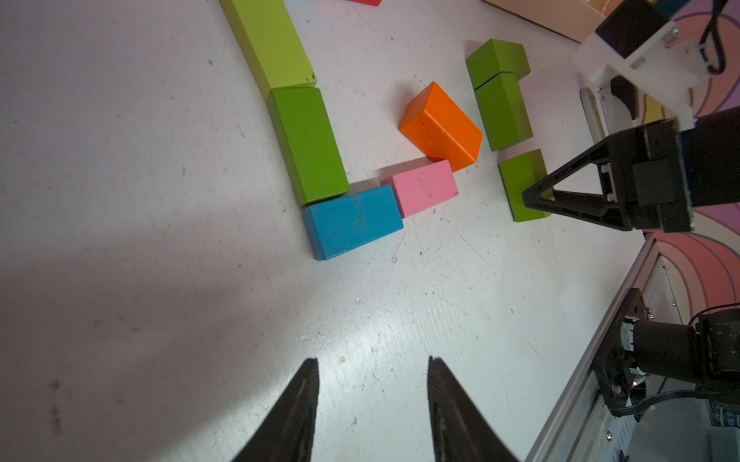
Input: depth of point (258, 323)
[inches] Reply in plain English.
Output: Point (258, 323) appears at a camera distance of 5.2 inches.
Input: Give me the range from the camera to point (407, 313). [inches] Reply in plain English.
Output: From the viewpoint of this photo, point (407, 313) is 7.1 inches away.
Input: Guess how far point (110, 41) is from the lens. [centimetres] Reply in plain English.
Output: The z-distance from the camera to point (110, 41) is 11.6 centimetres.
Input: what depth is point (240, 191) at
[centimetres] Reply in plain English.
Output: The estimated depth of point (240, 191) from the camera is 13.5 centimetres.
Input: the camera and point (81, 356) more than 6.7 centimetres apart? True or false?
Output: true
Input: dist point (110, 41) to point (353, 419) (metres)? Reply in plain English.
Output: The direct distance between point (110, 41) and point (353, 419) works out to 0.214 metres.
